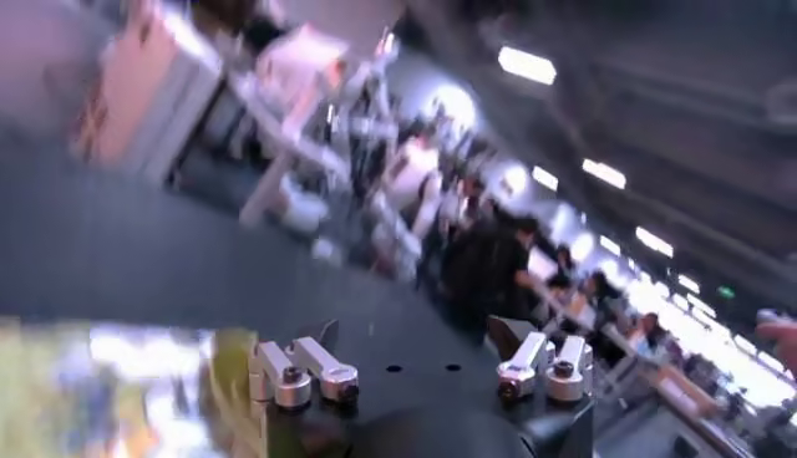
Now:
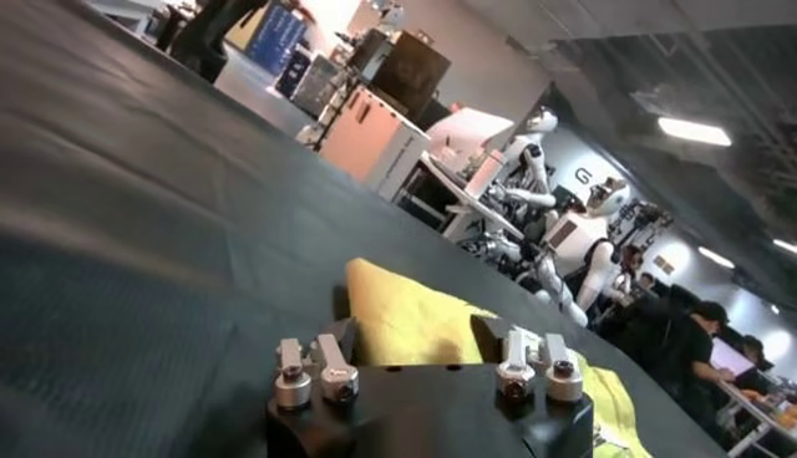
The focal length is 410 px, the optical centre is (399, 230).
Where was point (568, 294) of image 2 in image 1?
[401, 227]
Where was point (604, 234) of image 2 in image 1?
[435, 167]
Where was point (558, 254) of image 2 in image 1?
[392, 188]
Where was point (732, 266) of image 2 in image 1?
[555, 186]
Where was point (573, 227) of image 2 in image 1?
[405, 162]
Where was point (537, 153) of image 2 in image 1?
[377, 85]
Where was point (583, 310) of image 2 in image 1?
[419, 239]
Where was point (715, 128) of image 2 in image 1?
[543, 63]
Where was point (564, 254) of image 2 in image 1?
[399, 188]
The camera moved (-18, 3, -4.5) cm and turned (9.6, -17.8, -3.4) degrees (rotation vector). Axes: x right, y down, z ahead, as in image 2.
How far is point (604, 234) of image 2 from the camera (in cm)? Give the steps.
Match in image 1: (435, 167)
Lens distortion: small
Corrected for the turn = (435, 167) rotated by (-9.6, 17.8, 3.4) degrees = (572, 241)
Shift in x = 572 - 604 = -32 px
Pixels from centre = 572 - 399 = 173 px
Depth = (focal length · move right - pixels from centre · move ahead) / shift = (410 · (-18) - 173 · (-4.5)) / (-32) = (-7380 - (-778.5)) / (-32) = -6601.5 / (-32) = 206.3 cm
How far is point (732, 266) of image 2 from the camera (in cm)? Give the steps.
Match in image 1: (555, 186)
Lens distortion: small
Corrected for the turn = (555, 186) rotated by (-9.6, 17.8, 3.4) degrees = (727, 269)
Shift in x = 727 - 732 = -5 px, too small to triangulate
Depth ≈ 569.6 cm
